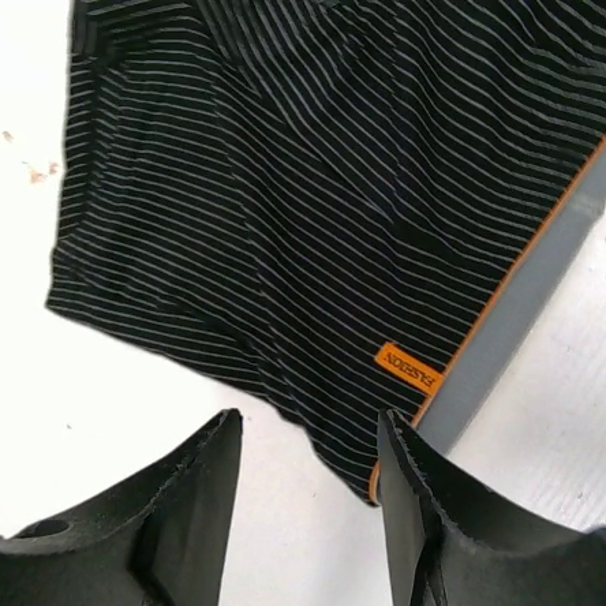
<question>What's the horizontal offset of the striped cloth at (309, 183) from the tool tip in this view? Give it in centimeters.</question>
<answer>Left: 0.5 cm</answer>
<question>How far past the fingertips, in the pointing direction, is the striped cloth? Give it in centimeters.</question>
<answer>~12.8 cm</answer>
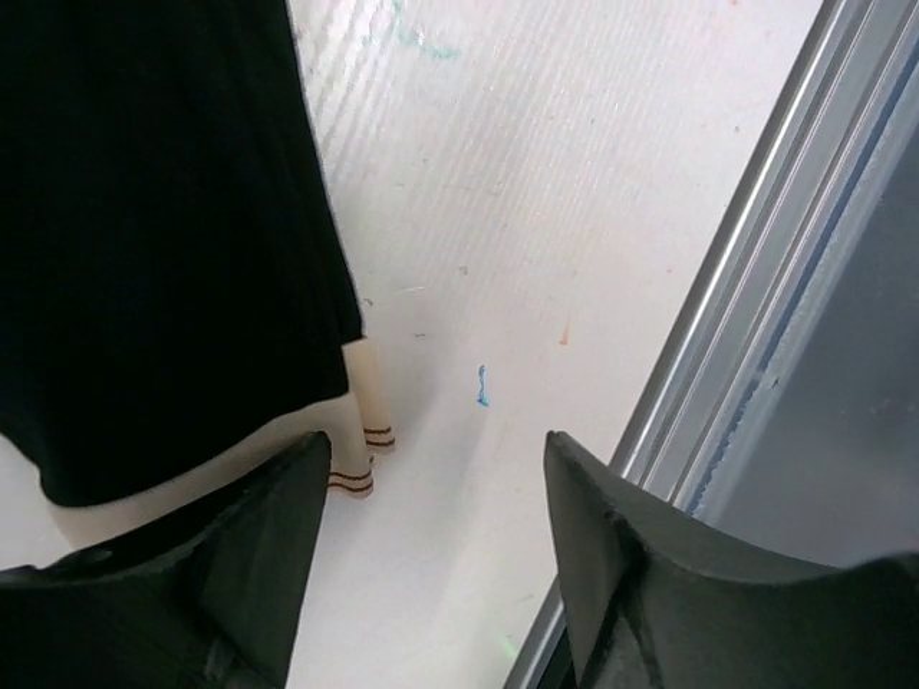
<question>What's the horizontal offset of the black cloth at (180, 312) from the tool tip in this view? Give it in centimeters.</question>
<answer>Left: 5.7 cm</answer>
<question>How far past the fingertips, in the pointing direction, is the black cloth at (180, 312)? Give it in centimeters.</question>
<answer>~1.0 cm</answer>
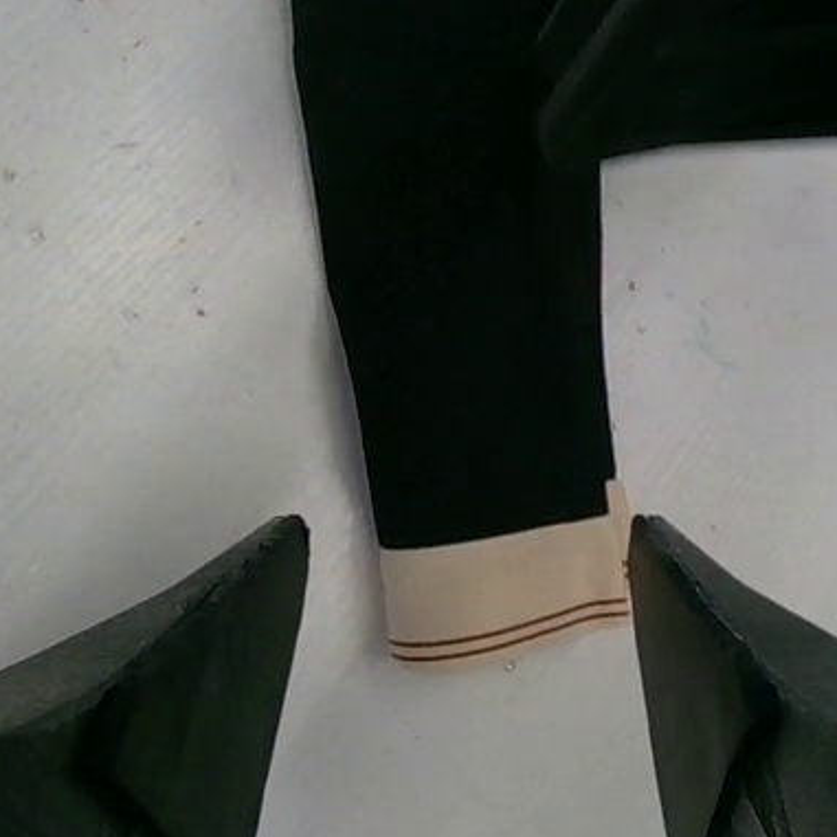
<question>What's the horizontal offset of the black cloth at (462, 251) from the tool tip in this view? Give it in centimeters.</question>
<answer>Left: 0.8 cm</answer>
<question>How far past the fingertips, in the pointing direction, is the black cloth? Give it in centimeters.</question>
<answer>~12.3 cm</answer>
